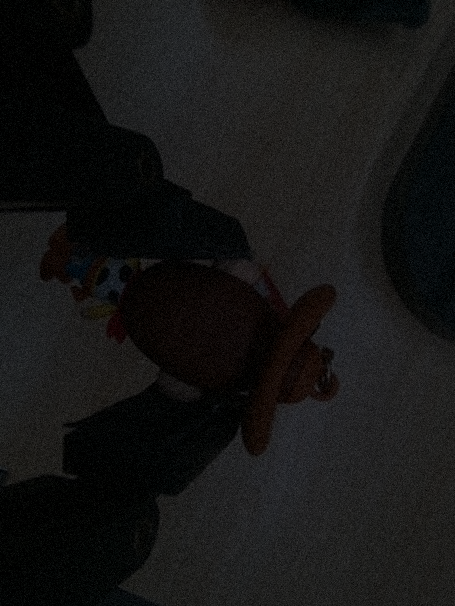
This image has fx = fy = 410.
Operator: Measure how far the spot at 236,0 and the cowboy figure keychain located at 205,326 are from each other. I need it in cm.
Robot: 24.1 centimetres.
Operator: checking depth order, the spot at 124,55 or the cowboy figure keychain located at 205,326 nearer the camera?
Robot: The cowboy figure keychain located at 205,326.
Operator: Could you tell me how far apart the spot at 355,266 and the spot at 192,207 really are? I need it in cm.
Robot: 19.9 centimetres.
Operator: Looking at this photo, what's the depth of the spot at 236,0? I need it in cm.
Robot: 24.2 centimetres.
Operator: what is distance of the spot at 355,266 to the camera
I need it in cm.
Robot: 25.5 centimetres.
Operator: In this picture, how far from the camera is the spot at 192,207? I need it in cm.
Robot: 7.6 centimetres.
